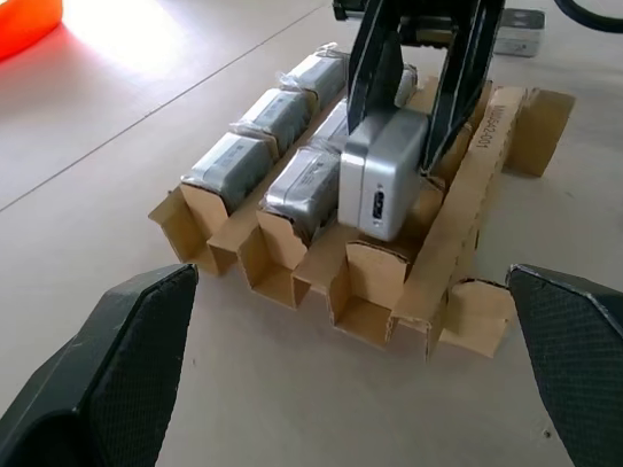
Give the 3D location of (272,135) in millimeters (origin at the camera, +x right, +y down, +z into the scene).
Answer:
(-21, -51, 239)

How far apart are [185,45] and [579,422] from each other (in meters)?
0.418

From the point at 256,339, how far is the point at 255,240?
0.149 ft

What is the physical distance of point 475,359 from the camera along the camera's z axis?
18.5 cm

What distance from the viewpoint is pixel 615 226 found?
229 millimetres

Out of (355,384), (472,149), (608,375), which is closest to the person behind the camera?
(608,375)

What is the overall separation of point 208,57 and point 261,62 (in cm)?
4.8

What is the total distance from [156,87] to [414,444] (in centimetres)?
31.6

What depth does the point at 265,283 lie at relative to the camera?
8.59 inches

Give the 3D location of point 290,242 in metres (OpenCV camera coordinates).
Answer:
(-0.009, 0.004, 0.203)

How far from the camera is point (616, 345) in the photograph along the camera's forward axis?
0.066 meters

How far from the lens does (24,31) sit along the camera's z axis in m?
0.403

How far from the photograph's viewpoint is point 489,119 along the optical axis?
245 millimetres

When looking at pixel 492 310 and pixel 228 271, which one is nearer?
pixel 492 310

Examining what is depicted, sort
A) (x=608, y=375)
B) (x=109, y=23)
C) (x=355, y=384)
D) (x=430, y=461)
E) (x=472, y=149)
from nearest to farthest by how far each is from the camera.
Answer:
1. (x=608, y=375)
2. (x=430, y=461)
3. (x=355, y=384)
4. (x=472, y=149)
5. (x=109, y=23)

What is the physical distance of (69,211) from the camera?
0.868ft

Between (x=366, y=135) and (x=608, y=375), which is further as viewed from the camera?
(x=366, y=135)

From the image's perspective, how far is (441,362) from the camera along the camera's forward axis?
0.612ft

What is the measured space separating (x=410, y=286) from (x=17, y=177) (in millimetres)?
261

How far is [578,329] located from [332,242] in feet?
0.421

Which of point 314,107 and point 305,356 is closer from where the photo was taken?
point 305,356

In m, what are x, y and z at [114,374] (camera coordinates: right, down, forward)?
(-0.027, 0.020, 0.061)

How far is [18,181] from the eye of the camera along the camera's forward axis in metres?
0.286
